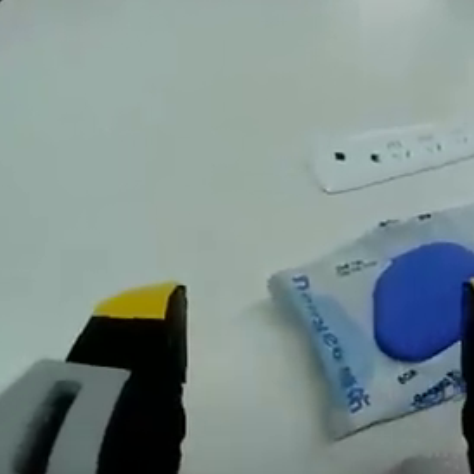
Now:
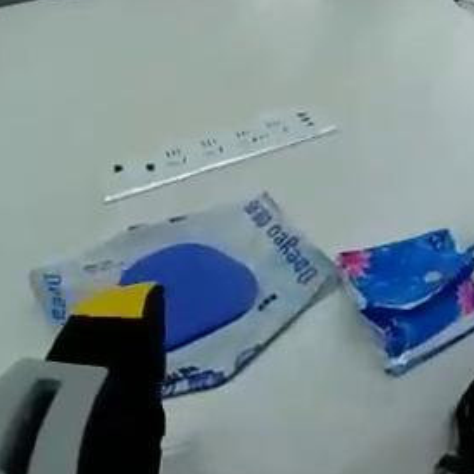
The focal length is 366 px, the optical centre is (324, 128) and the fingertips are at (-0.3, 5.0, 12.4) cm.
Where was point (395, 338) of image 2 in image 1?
out of view
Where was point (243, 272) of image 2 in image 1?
out of view
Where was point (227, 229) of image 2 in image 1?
[470, 228]
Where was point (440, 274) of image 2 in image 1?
out of view
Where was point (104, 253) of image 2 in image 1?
[356, 252]
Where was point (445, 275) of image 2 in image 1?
out of view
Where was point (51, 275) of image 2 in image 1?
[298, 279]
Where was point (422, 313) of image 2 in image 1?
out of view
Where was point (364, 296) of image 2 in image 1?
out of view
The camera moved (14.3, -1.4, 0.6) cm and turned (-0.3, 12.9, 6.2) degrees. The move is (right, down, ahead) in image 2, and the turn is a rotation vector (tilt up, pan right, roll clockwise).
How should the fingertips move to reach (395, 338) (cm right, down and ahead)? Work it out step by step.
Same point in image 1: out of view, so can't triangulate
Depth by eye ≈ 23.6 cm
Right of the camera ≈ 5.2 cm
Down from the camera ≈ 15.6 cm
Offset = (right, down, depth) - fingertips = (5.2, 15.6, 23.6) - (-0.3, 5.0, 12.4) = (5.5, 10.6, 11.2) cm
Between the fingers? no
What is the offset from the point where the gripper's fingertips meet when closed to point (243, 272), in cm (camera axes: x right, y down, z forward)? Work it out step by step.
Same point in image 1: out of view, so can't triangulate
Depth by eye ≈ 25.6 cm
Right of the camera ≈ -6.2 cm
Down from the camera ≈ 10.9 cm
Offset = (right, down, depth) - fingertips = (-6.2, 10.9, 25.6) - (-0.3, 5.0, 12.4) = (-5.9, 5.9, 13.2) cm
Between the fingers? no
